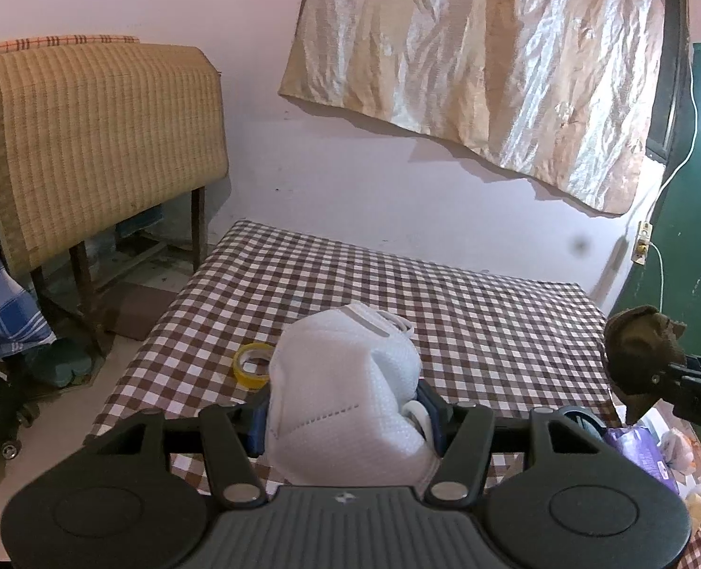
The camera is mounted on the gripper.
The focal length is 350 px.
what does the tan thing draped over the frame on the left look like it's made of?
It looks like woven straw or reed matting.
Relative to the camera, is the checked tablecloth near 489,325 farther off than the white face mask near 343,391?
Yes.
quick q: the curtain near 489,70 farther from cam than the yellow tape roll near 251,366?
Yes.
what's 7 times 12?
84
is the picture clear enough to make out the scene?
Yes, it's fairly well lit and the main objects are easy to make out.
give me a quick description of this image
A black gripper holds a white mask-like item over a surface covered in checked cloth, with a shiny curtain on the wall behind and a woven mat draped at the left.
